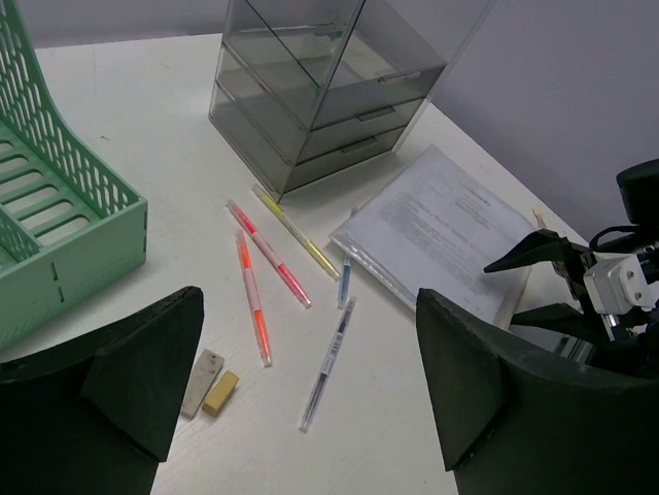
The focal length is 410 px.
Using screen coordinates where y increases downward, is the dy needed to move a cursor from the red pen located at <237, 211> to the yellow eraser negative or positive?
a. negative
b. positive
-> b
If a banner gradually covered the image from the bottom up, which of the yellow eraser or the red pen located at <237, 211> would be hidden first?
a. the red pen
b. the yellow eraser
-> b
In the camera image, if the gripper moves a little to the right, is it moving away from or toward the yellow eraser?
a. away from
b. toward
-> a
